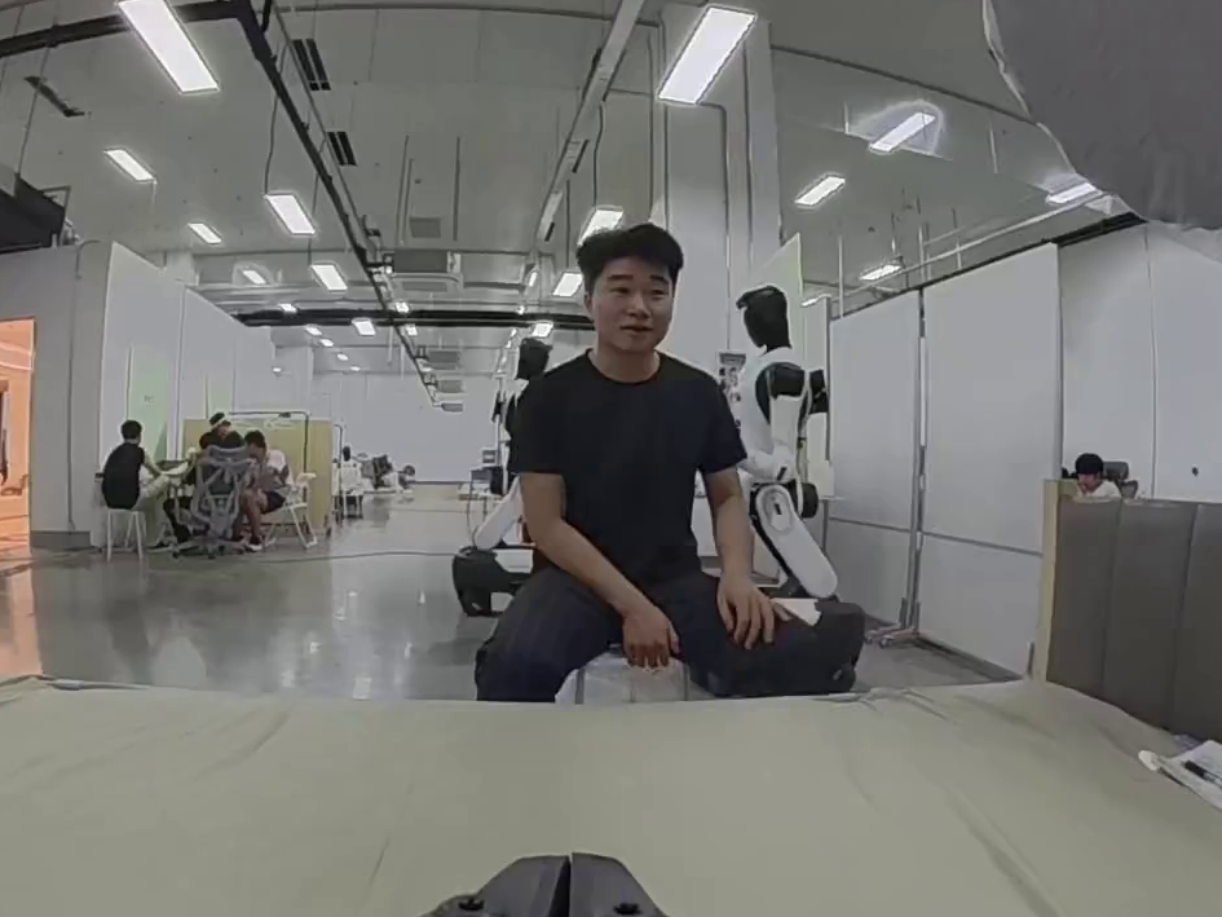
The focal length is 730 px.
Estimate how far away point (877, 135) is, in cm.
633.2
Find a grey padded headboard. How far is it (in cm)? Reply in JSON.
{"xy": [1194, 646], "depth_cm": 81.4}
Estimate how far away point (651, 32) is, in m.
5.738
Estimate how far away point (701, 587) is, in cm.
158.5
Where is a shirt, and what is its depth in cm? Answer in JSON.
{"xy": [623, 445], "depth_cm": 154.3}
